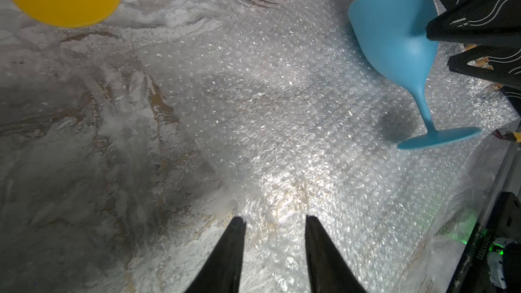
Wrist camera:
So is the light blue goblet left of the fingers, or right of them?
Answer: right
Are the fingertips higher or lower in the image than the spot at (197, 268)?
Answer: higher
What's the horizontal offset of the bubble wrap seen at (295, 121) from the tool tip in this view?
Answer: right: 0.8 in
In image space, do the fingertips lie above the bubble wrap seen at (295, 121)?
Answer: no
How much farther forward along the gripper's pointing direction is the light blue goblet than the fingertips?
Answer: 6.6 in
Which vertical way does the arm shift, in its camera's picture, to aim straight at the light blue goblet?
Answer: up
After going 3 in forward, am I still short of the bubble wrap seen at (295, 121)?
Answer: yes
